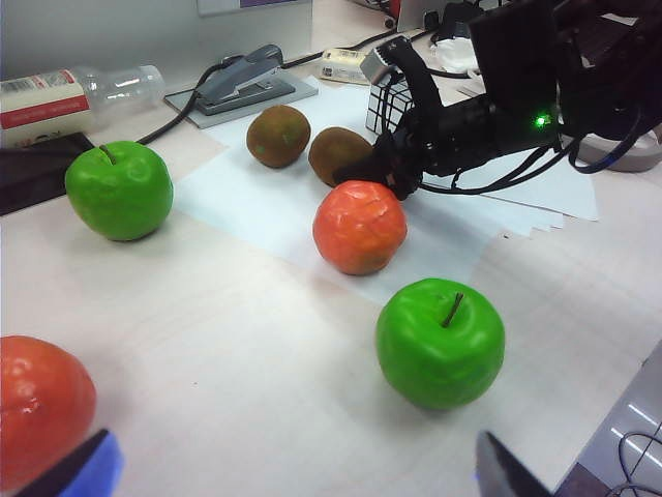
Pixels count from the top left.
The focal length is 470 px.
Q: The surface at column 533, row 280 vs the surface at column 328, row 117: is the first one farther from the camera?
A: No.
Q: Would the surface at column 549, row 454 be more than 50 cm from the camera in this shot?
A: No.
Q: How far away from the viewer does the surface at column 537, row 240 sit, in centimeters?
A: Depth: 45.6 cm.
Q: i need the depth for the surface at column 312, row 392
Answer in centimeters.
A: Close to 31.6 cm.
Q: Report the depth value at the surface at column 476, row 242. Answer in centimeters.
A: About 44.5 cm from the camera.
